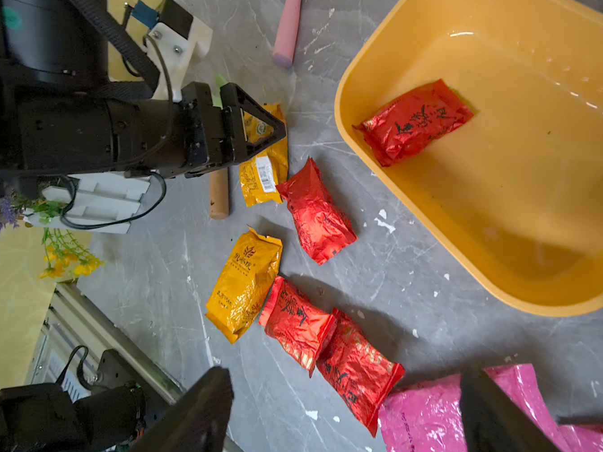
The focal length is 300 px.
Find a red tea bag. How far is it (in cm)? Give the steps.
Pixel: (427, 111)
Edges: (398, 96), (428, 143)
Apparent size = √((428 − 398)² + (143 − 96)²) = 56 px
Physical size ≈ 4.7 cm
Distance from the camera = focal length × physical size ÷ apparent size = 300 × 4.7 ÷ 56 = 25.2 cm
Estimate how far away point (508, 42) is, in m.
0.266
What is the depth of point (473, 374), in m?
0.080
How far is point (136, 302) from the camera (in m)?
0.460
